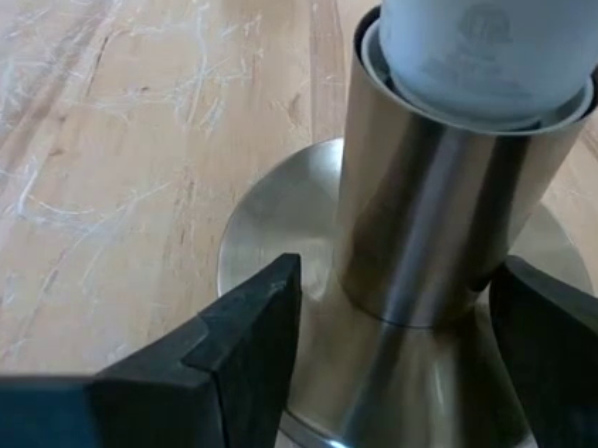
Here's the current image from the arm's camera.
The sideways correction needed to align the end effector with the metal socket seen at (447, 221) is 6 millimetres right.
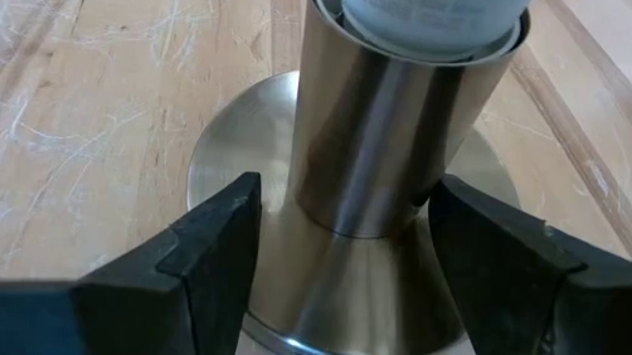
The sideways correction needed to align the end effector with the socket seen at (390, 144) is 6 millimetres right.
